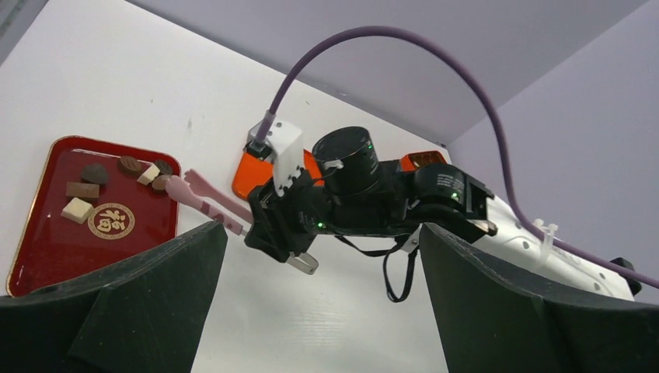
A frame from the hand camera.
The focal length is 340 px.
Input: Turning the photo 90 degrees so its left edge becomes the bottom, would the gold emblem be below or above the gripper?
Output: Below
Input: For the gold emblem to come late in a sideways sweep across the picture, which side should the sweep start on, left or right?
Output: Right
Input: Turn this picture through a half turn: is the glossy red tray seen at (x=67, y=248) then on the left or right of it?
Output: Right
